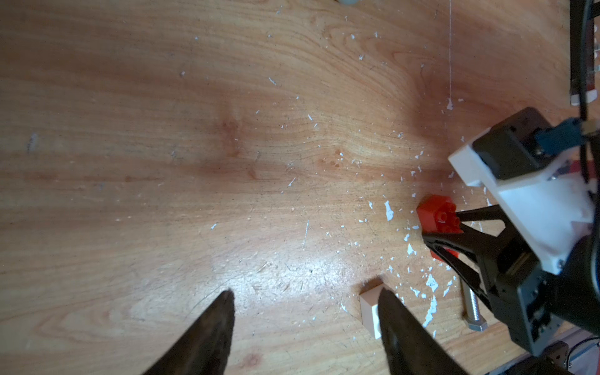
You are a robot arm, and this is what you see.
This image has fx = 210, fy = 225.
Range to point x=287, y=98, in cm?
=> around 16.8 cm
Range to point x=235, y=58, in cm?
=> around 15.2 cm
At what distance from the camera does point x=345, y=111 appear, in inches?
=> around 7.5 in
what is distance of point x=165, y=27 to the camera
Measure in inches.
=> around 5.3 in
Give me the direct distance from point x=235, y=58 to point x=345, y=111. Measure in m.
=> around 0.098 m
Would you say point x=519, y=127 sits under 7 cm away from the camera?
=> no
